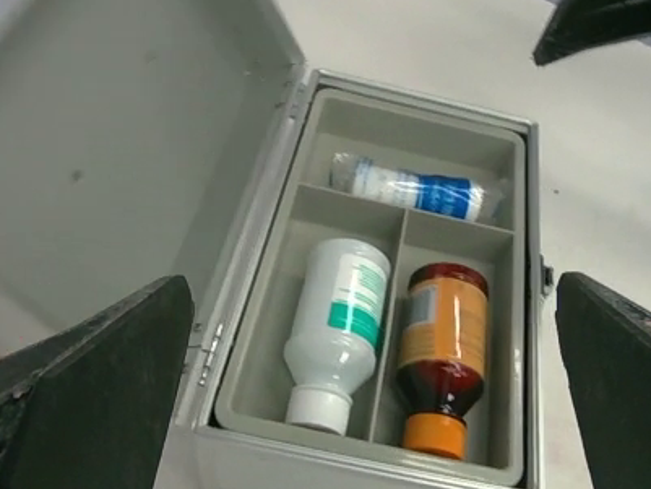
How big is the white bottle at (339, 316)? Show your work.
Actual span ≈ 9.7 cm
Endpoints: (311, 428), (358, 241)
Apparent span = √((358 − 311)² + (428 − 241)²) = 193 px
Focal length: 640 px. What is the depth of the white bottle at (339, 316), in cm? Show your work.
Distance = focal length × actual span / apparent span = 640 × 9.7 / 193 = 32.2 cm
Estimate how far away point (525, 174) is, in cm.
41.2
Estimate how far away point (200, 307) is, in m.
0.303
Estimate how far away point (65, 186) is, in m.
0.289
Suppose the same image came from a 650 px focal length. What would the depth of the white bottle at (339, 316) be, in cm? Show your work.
Distance = focal length × actual span / apparent span = 650 × 9.7 / 193 = 32.7 cm
